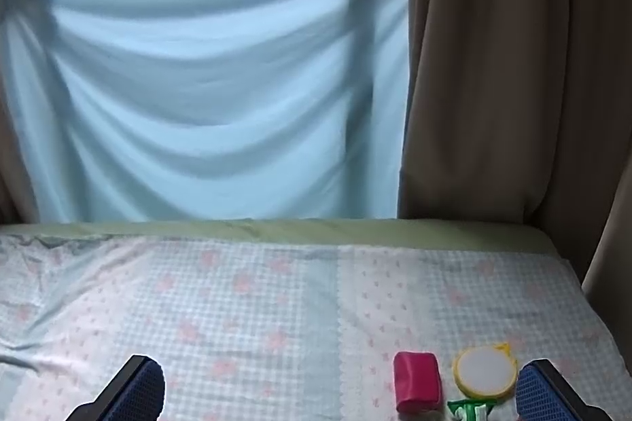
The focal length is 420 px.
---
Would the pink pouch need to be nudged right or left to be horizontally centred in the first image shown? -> left
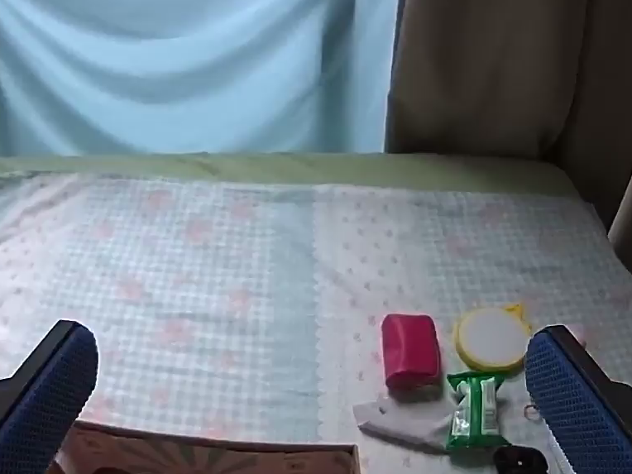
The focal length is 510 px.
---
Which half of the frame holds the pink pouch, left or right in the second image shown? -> right
